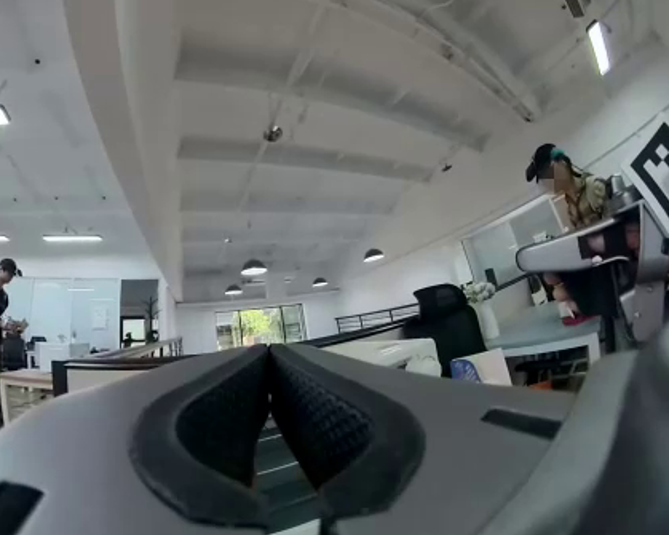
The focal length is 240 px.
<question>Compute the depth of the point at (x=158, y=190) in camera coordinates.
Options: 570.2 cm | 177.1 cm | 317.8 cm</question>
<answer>177.1 cm</answer>
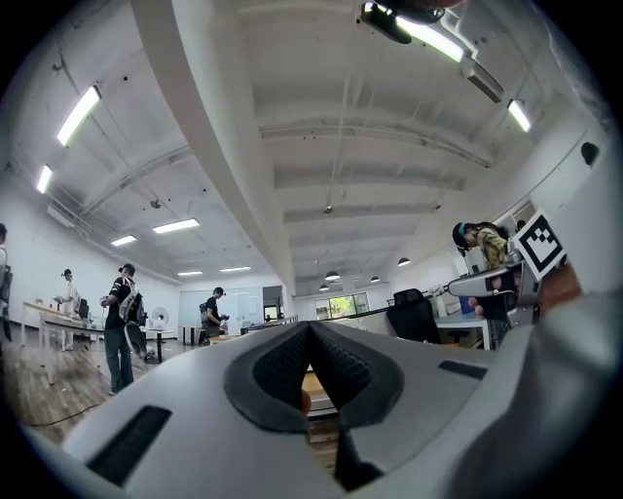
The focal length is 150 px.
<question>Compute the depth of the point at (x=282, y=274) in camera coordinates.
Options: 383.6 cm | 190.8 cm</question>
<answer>383.6 cm</answer>
